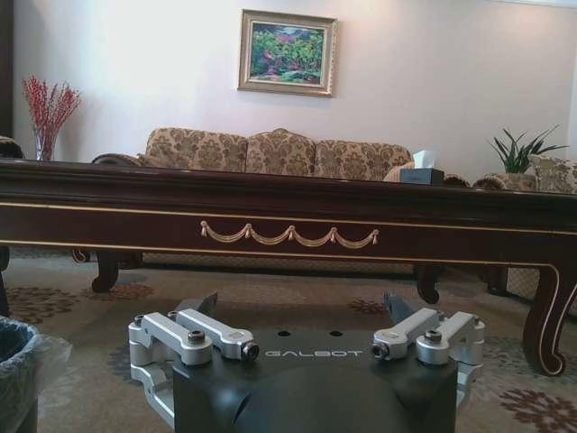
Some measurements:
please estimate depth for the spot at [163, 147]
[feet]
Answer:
8.6
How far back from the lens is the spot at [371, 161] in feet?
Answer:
8.9
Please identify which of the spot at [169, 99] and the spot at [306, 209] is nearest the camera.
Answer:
spot at [306, 209]
